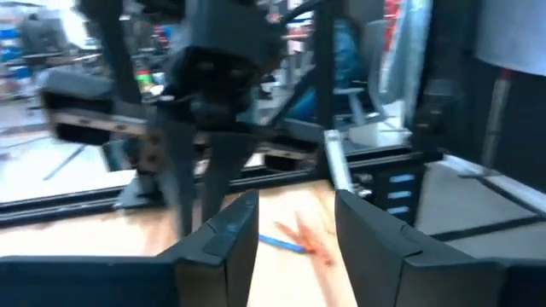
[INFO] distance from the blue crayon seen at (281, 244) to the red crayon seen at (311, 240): 4.7 centimetres
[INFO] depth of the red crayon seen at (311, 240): 43.0 centimetres
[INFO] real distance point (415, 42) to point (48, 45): 512.7 centimetres
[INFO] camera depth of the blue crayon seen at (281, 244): 42.7 centimetres
